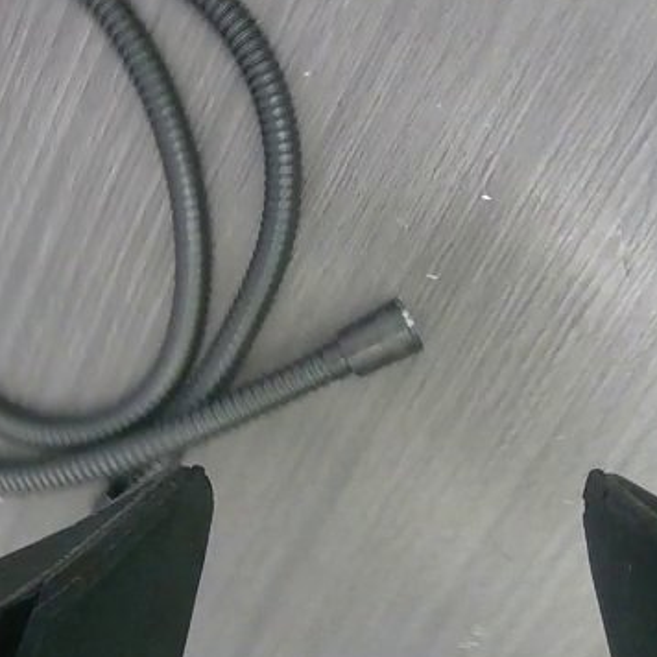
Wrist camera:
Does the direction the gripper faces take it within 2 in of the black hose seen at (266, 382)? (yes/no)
no

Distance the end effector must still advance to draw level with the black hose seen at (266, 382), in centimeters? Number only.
9.0

